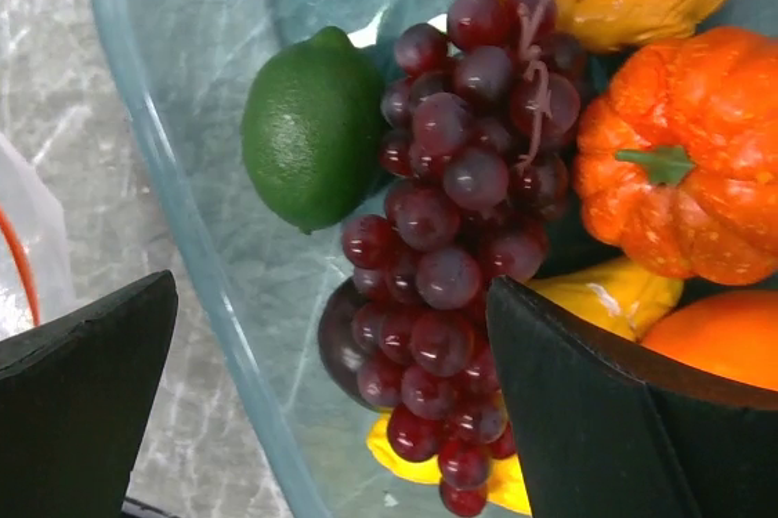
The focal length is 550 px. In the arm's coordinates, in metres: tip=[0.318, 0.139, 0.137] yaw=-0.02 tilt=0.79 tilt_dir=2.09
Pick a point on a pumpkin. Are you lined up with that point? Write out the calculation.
Pumpkin: pixel (675, 177)
Spot straight below the gripper: (395, 246)
Gap right in the image ≈ 0.082 m
Gap up in the image ≈ 0.028 m
Image right, in the arm's axes = (cos(yaw), sin(yaw)) = (cos(-0.02), sin(-0.02)) = (1.000, -0.020)
Image up, in the arm's axes = (-sin(yaw), cos(yaw)) = (0.020, 1.000)
Move = gap right × image right + gap up × image up = 0.082 × (1.000, -0.020) + 0.028 × (0.020, 1.000) = (0.083, 0.026) m
Goal = tip + move = (0.318, 0.139) + (0.083, 0.026) = (0.401, 0.165) m
Distance to move = √(0.083² + 0.026²) = 0.087 m
Lined up (within 0.02 m)? 0.087 ≥ 0.02, so no
